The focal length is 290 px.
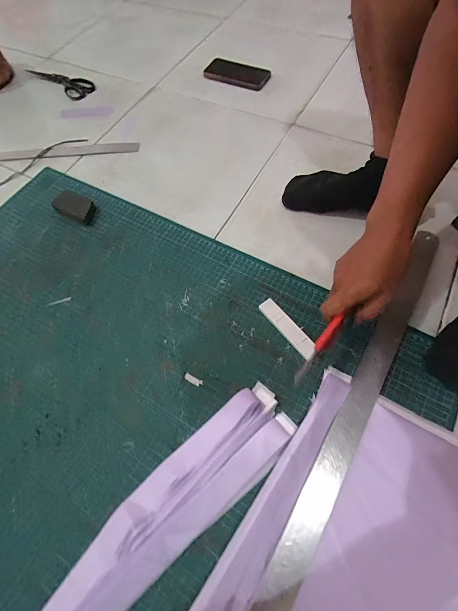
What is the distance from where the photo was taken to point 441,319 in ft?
1.476

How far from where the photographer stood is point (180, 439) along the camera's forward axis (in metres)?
0.397

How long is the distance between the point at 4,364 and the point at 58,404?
0.121 metres

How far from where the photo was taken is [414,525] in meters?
0.330

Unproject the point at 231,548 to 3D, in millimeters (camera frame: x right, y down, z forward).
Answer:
(3, 277, 330)

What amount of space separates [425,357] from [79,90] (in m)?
0.982

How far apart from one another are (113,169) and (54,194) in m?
0.136

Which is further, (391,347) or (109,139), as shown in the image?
(109,139)

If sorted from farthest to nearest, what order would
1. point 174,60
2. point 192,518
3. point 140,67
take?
point 174,60, point 140,67, point 192,518

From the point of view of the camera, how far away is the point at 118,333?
0.471 m

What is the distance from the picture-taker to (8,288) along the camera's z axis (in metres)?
0.514

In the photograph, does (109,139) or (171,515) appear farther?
(109,139)

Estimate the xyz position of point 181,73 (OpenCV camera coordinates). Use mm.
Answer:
(-134, -652, 809)

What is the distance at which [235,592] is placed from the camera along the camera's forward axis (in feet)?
1.038

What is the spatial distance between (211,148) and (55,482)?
68.7cm

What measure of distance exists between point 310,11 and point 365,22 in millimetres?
888

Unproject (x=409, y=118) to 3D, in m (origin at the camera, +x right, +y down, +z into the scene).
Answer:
(0.192, -0.199, 0.307)

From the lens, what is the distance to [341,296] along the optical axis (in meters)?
0.362

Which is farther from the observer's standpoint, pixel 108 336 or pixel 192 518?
pixel 108 336

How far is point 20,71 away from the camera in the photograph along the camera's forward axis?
760 millimetres

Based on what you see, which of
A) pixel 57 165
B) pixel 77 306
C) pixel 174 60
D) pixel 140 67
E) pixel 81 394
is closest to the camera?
pixel 81 394

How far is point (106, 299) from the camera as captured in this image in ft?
1.642

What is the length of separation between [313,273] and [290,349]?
13.9 centimetres
